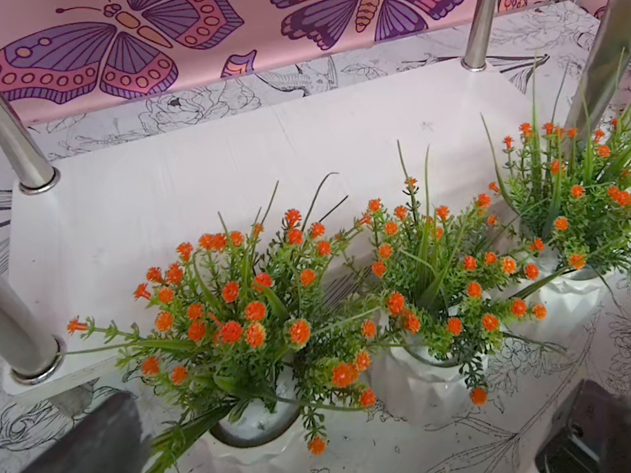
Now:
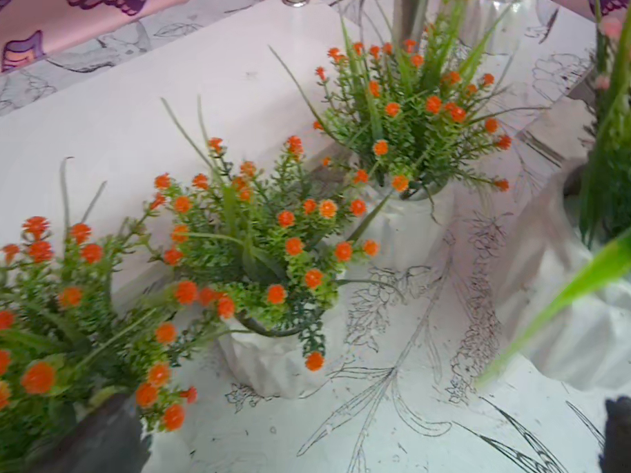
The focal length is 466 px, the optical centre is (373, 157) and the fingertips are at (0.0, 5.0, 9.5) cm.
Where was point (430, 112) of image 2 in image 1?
[616, 204]
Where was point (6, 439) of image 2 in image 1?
[240, 371]
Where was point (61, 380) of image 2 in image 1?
[307, 339]
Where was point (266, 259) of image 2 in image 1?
[444, 293]
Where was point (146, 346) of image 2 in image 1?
[347, 335]
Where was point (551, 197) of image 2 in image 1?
out of view
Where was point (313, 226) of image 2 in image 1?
[486, 277]
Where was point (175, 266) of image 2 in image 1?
[373, 277]
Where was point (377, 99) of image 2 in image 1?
[560, 178]
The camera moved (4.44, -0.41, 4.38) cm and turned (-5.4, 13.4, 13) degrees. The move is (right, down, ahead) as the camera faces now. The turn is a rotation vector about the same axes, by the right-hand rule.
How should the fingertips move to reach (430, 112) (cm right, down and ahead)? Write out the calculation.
Same point in image 1: (616, 204)
Lens distortion: small
Without the rotation = (616, 204) rotated by (5.4, -13.4, -13) degrees = (490, 119)
Disparity in x = 490 - 430 = 60 px
Pixels from centre = 490 - 373 = 117 px
Depth = (focal length * move right - pixels from centre * move ahead) / disparity = (466 * 4.44 - 117 * 4.38) / 60 = (2069.04 - 512.46) / 60 = 1556.58 / 60 = 25.9 cm
Right of the camera ≈ 3.2 cm
Down from the camera ≈ -2.3 cm
From the fingertips = (right, down, depth) - fingertips = (3.2, -2.3, 25.9) - (0.0, 5.0, 9.5) = (3.2, -7.3, 16.4) cm
Between the fingers? no
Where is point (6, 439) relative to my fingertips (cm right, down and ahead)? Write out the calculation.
Same point in image 1: (240, 371)
Lens distortion: small
Without the rotation = (240, 371) rotated by (5.4, -13.4, -13) degrees = (173, 373)
Disparity in x = 173 - 6 = 167 px
Pixels from centre = 173 - 373 = -200 px
Depth = (focal length * move right - pixels from centre * move ahead) / disparity = (466 * 4.44 - (-200) * 4.38) / 167 = (2069.04 - (-876)) / 167 = 2945.04 / 167 = 17.6 cm
Right of the camera ≈ -13.9 cm
Down from the camera ≈ 10.0 cm
From the fingertips = (right, down, depth) - fingertips = (-13.9, 10.0, 17.6) - (0.0, 5.0, 9.5) = (-13.9, 5.0, 8.1) cm
Between the fingers? no
